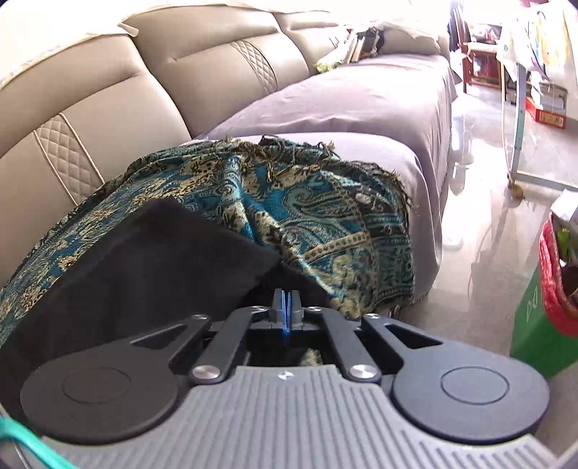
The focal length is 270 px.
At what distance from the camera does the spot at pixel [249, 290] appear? 0.17 m
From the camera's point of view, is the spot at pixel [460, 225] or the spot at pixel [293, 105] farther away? the spot at pixel [460, 225]
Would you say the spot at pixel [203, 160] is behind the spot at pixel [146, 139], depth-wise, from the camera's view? no
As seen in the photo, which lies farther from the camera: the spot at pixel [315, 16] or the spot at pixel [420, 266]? the spot at pixel [315, 16]
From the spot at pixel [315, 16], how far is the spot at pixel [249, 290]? 1.50 m
